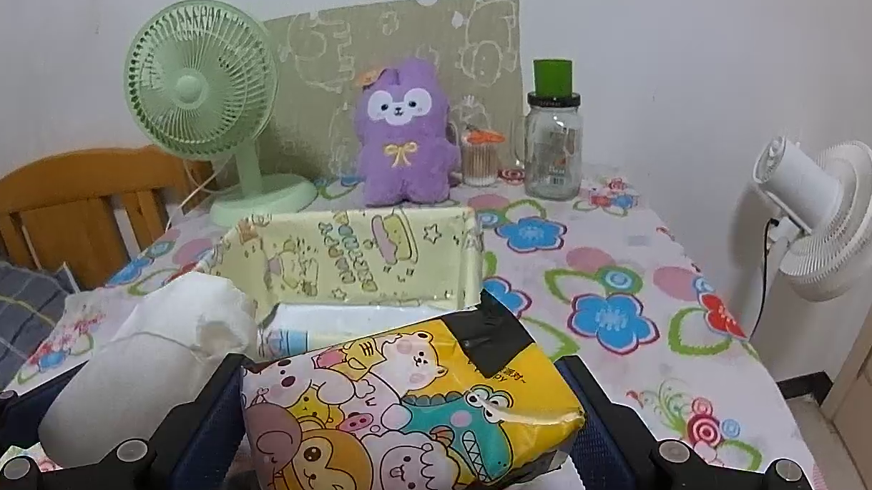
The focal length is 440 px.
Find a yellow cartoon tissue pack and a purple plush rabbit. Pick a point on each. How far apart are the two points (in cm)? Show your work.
Yellow cartoon tissue pack: at (376, 436), depth: about 8.6 cm
Purple plush rabbit: at (408, 159), depth: about 58.1 cm
Gap in the image plane: about 15.4 cm
Depth gap = 58.1 - 8.6 = 49.5 cm
Straight-line distance = sqrt(gap in the image plane^2 + depth gap^2) = sqrt(15.4^2 + 49.5^2) = 51.8 cm
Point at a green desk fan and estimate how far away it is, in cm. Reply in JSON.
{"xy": [201, 81], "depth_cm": 46.5}
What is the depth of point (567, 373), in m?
0.101
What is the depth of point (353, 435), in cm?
8.7
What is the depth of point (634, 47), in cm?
58.4
